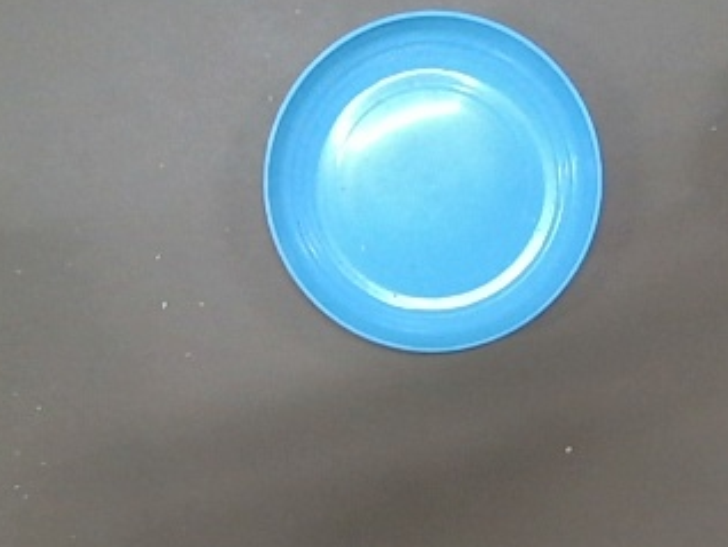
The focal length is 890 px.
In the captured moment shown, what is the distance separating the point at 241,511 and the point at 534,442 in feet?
0.63

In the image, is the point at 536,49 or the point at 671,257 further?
the point at 671,257

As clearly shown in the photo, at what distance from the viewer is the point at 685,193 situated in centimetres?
54.3

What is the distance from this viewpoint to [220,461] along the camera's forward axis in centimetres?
56.0

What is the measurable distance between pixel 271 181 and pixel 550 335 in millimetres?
196

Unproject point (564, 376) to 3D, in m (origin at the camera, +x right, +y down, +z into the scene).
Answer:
(0.126, 0.065, 0.553)

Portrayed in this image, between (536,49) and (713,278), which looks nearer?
(536,49)

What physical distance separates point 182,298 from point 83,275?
62mm

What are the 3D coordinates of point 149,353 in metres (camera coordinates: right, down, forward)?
(-0.133, 0.050, 0.554)

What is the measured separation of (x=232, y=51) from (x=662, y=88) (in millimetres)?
261

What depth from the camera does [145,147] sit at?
1.782 ft

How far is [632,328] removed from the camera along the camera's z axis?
1.806ft

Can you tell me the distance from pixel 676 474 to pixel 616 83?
250 millimetres

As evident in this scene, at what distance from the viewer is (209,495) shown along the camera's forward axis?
0.56 meters

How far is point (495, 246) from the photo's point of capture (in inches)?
21.14

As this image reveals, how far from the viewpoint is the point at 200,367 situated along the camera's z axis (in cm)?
55.5

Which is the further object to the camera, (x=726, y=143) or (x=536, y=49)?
(x=726, y=143)

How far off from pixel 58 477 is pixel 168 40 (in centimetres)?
28.0

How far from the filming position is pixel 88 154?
0.54 meters

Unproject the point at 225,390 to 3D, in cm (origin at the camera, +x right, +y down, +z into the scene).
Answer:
(-8.6, 7.3, 55.6)

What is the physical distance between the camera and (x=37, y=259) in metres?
0.55
